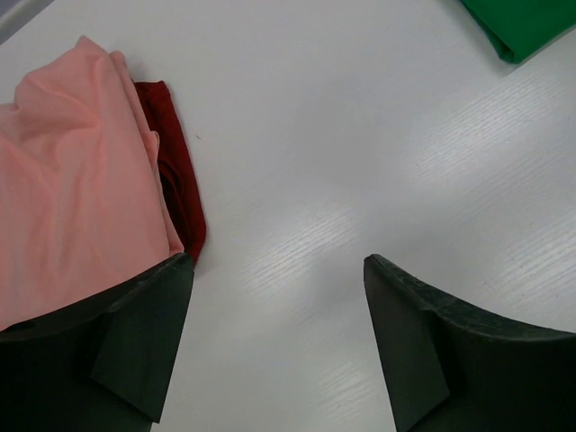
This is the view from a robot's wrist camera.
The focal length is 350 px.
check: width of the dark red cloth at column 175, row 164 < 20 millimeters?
no
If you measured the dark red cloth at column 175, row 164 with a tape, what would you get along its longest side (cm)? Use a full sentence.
Physically, the dark red cloth at column 175, row 164 is about 18.5 centimeters in length.
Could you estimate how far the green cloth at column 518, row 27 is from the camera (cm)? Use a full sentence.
From the viewpoint of this photo, the green cloth at column 518, row 27 is 29.1 centimeters away.
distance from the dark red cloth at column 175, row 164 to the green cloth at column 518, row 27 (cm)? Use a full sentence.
Measured point to point, the dark red cloth at column 175, row 164 and the green cloth at column 518, row 27 are 32.7 centimeters apart.
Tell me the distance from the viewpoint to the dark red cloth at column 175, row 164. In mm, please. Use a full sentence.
The camera is separated from the dark red cloth at column 175, row 164 by 347 millimeters.
